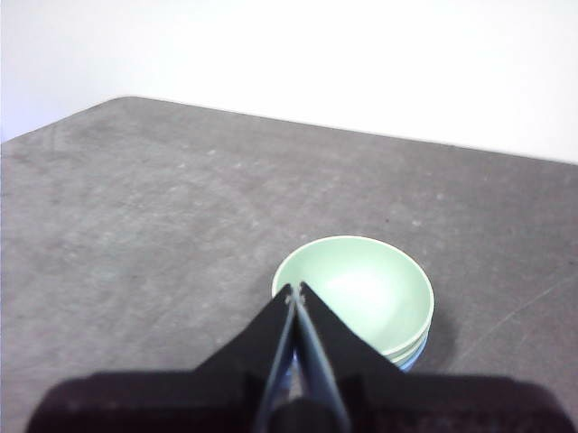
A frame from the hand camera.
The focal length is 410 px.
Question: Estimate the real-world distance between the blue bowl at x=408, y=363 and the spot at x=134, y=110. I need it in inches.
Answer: 34.8 in or so.

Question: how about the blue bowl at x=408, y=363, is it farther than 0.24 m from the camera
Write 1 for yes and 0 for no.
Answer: 1

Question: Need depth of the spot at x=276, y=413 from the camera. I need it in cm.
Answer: It's roughly 8.8 cm from the lens.

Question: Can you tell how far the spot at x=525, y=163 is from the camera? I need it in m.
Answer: Roughly 0.688 m from the viewpoint.

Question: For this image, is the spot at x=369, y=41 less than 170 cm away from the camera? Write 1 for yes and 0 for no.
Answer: 1

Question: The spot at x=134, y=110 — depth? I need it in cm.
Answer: 97.6 cm, roughly.

